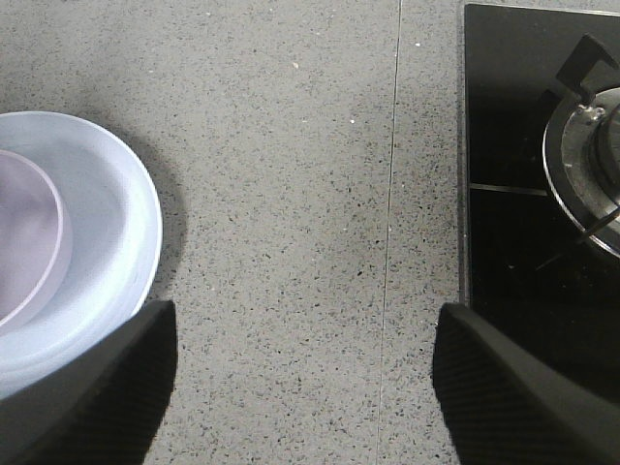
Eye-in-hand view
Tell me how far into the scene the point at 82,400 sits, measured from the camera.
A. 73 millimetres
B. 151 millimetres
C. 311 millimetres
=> A.
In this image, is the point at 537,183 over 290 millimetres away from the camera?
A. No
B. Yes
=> B.
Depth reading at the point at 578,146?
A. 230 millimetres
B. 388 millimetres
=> B.
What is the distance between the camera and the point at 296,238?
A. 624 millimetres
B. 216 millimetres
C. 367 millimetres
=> C.
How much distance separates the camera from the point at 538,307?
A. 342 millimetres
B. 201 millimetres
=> A.
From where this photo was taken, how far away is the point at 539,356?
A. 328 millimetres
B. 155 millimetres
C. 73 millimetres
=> A.
